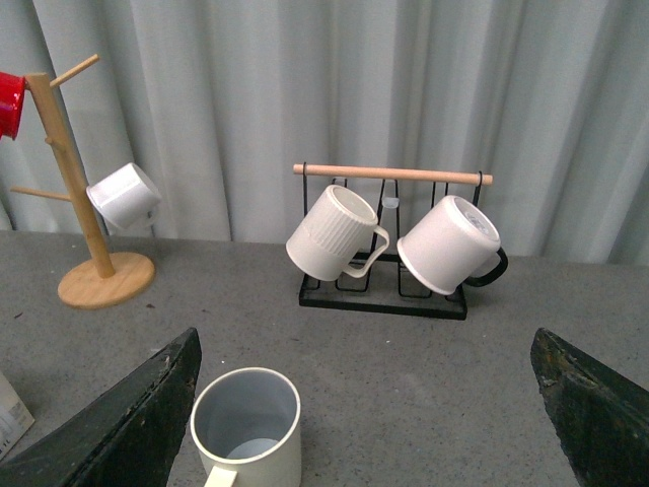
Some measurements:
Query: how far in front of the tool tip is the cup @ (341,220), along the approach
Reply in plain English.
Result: Moving straight along its axis, the tool tip reaches the level of the cup @ (341,220) after 34.2 cm.
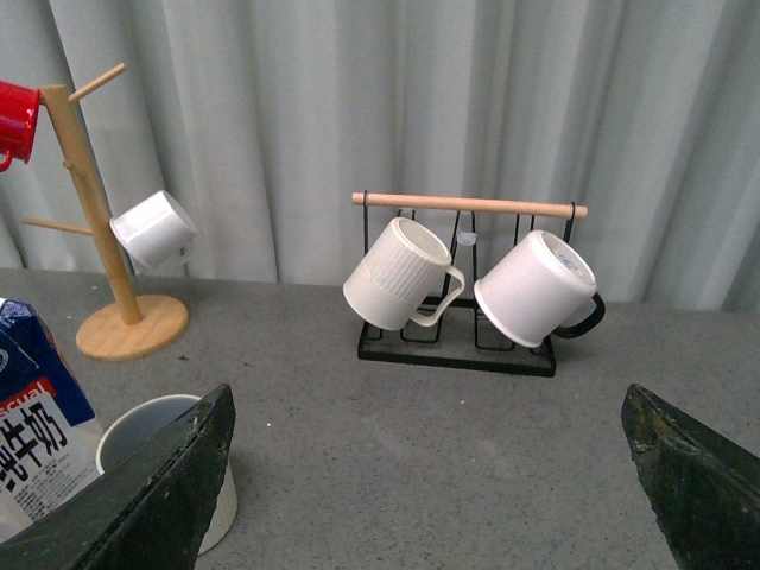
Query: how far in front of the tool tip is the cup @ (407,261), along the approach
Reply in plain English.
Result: Moving straight along its axis, the tool tip reaches the level of the cup @ (407,261) after 33.8 cm.
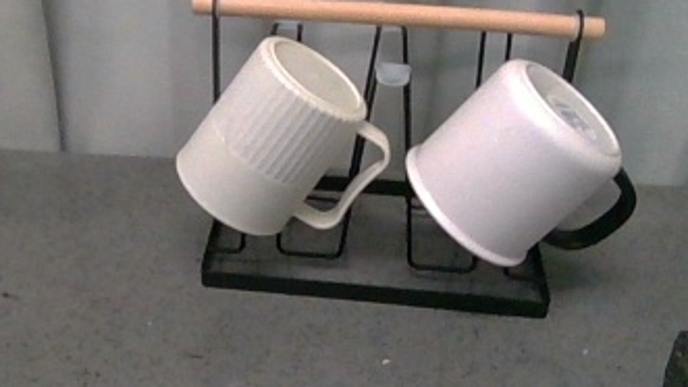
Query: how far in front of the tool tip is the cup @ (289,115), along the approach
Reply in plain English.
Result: Moving straight along its axis, the tool tip reaches the level of the cup @ (289,115) after 33.7 cm.
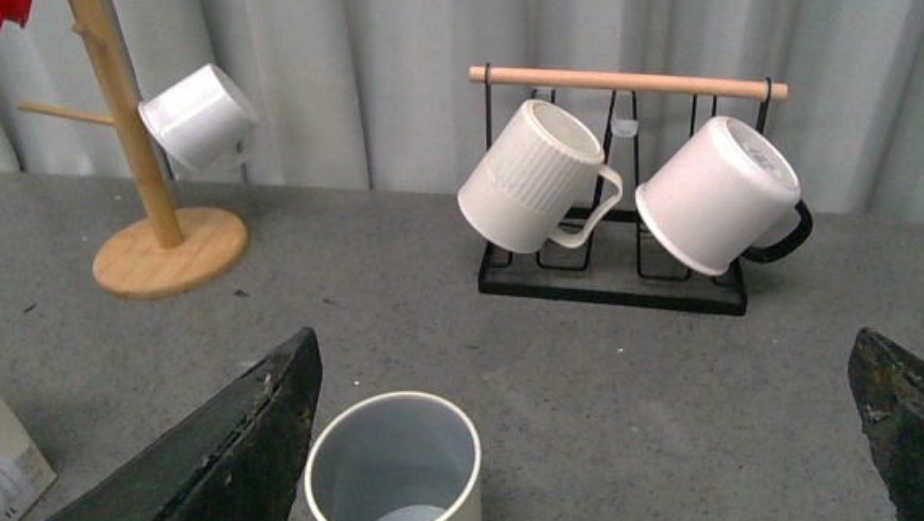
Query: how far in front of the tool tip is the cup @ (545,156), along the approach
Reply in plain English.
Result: Moving straight along its axis, the tool tip reaches the level of the cup @ (545,156) after 34.2 cm.
